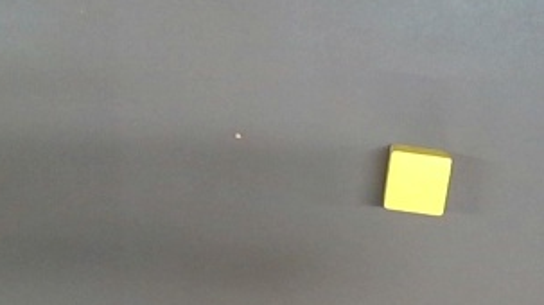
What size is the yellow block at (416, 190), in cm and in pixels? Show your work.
True size ≈ 5.3 cm
Edge pixels: (413, 213), (422, 149)
Size in pixels = √((422 − 413)² + (213 − 149)²) = 65 px
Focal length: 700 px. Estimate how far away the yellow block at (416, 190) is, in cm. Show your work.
Depth = focal length × true size ÷ size in pixels = 700 × 5.3 ÷ 65 = 57.1 cm
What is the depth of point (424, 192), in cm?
57.3
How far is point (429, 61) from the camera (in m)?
0.591
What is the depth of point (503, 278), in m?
0.631
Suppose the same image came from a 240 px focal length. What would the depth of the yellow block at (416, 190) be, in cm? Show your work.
Depth = focal length × true size ÷ size in pixels = 240 × 5.3 ÷ 65 = 19.6 cm
